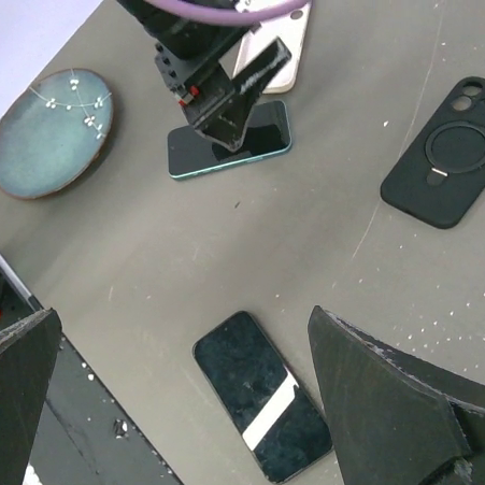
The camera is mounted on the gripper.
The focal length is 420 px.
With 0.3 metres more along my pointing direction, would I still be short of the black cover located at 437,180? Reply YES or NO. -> NO.
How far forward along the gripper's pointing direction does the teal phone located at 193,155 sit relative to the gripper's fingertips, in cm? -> 34.1 centimetres.
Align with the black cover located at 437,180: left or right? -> Right.
